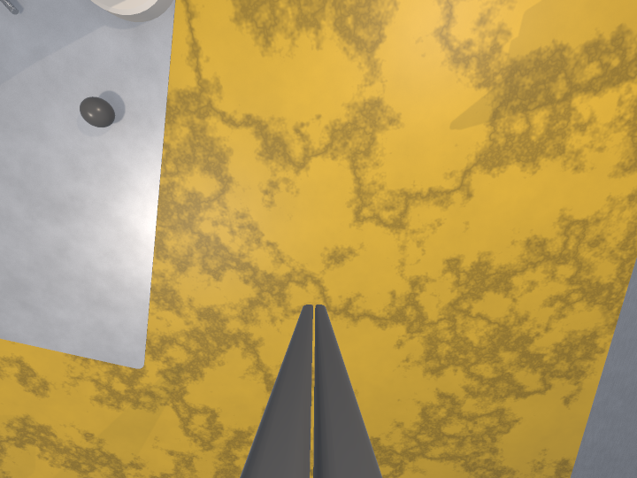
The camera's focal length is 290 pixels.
Estimate the camera's range to the ball at (97,111). Give it in centimetres. Number only. 26.7
Which one is more in the foreground, pixel (492,40) or pixel (82,321)? pixel (492,40)
Does pixel (26,384) lie beyond 29 cm of the camera? Reply YES or NO. YES
Okay, pixel (246,29) versus pixel (502,235): which one's closer to the camera? pixel (246,29)
Tell me the distance from the viewpoint to pixel (430,94). Give it in centimetres. Number only. 28.0
